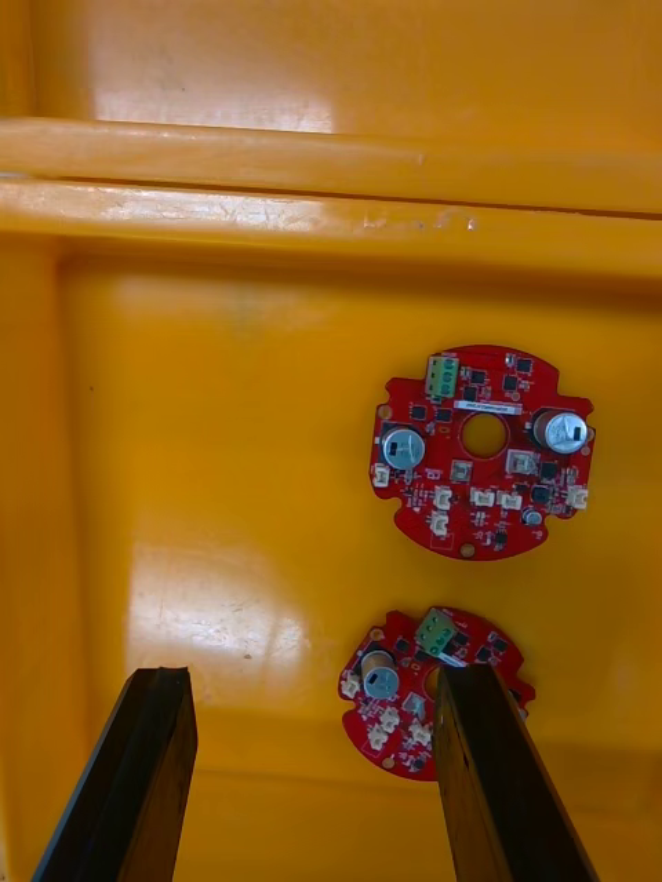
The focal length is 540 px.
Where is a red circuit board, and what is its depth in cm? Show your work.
Position in the image: (509, 500)
Opposite edges: (374, 438), (589, 467)
Size in pixels = sqrt((589 - 374)^2 + (467 - 438)^2) = 217 px
Actual size: about 9.1 cm
Distance = focal length * actual size / size in pixels = 540 * 9.1 / 217 = 22.6 cm
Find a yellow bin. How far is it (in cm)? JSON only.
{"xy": [207, 277], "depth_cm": 22.5}
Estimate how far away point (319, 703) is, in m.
0.277
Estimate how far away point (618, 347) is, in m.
0.221
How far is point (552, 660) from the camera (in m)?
0.262
